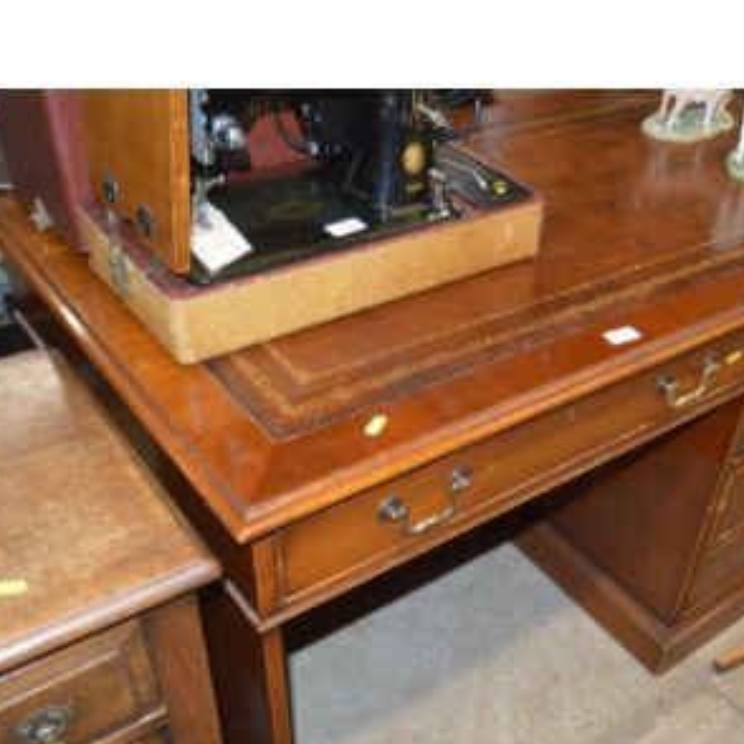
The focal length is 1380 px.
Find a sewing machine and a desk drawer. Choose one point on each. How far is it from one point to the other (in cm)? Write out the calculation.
Sewing machine: pixel (279, 206), depth: about 162.9 cm
Desk drawer: pixel (507, 466), depth: about 162.2 cm
Offset in the image plane: about 40.8 cm
Depth offset = 162.9 - 162.2 = 0.7 cm
Total distance = sqrt(offset in the image plane^2 + depth offset^2) = sqrt(40.8^2 + 0.7^2) = 40.8 cm
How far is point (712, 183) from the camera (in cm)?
200.1
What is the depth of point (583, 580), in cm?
244.4
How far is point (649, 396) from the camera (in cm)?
173.4
